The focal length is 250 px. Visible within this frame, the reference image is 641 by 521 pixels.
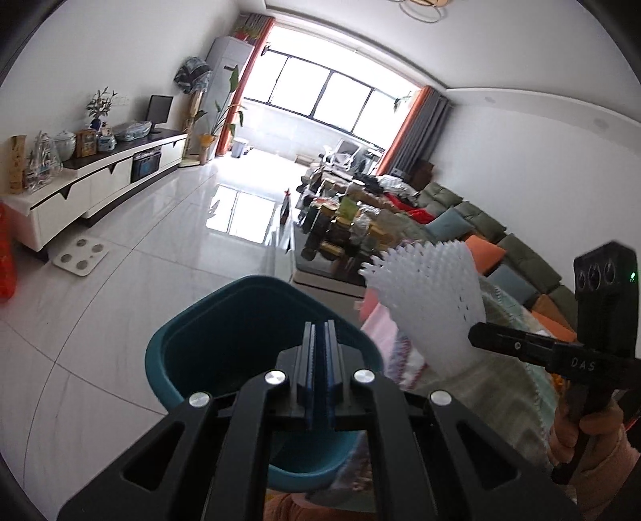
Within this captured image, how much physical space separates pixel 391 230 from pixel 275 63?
14.212 ft

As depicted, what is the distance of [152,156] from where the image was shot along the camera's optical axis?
146.9 cm

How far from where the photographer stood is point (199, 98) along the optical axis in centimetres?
203.7

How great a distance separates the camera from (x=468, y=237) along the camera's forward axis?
1.962 meters

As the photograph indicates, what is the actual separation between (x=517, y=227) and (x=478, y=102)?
1.988 m

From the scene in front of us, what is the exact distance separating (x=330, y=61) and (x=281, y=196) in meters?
3.041

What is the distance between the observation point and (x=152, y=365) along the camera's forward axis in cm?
13.9

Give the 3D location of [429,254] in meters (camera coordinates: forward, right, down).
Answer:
(0.200, 0.093, -0.010)

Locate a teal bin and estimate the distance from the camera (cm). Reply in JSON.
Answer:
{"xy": [176, 349], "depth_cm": 18.2}

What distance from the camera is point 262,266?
4.732ft

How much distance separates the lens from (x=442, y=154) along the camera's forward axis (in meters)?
3.047

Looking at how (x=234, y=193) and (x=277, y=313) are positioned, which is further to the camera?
(x=234, y=193)

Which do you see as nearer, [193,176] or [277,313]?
[277,313]

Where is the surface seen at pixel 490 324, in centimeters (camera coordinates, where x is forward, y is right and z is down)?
(15.1, 12.8, 4.4)

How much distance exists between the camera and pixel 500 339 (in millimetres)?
140

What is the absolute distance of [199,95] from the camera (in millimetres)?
2003

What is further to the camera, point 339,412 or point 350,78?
point 350,78

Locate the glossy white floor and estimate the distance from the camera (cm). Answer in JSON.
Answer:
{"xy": [120, 305], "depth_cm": 75.7}

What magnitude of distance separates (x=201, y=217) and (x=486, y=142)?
3.204 m
